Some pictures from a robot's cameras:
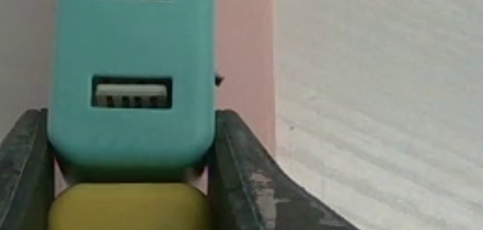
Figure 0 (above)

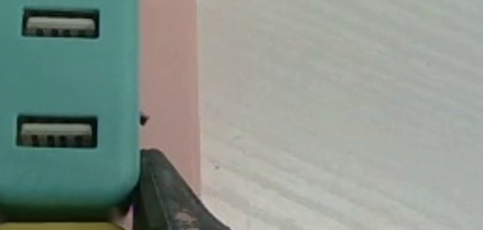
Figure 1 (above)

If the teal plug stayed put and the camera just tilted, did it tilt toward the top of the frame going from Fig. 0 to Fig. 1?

Yes.

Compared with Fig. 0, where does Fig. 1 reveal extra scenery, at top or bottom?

Top.

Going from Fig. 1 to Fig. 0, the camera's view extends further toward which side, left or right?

Left.

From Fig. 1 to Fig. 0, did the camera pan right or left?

Left.

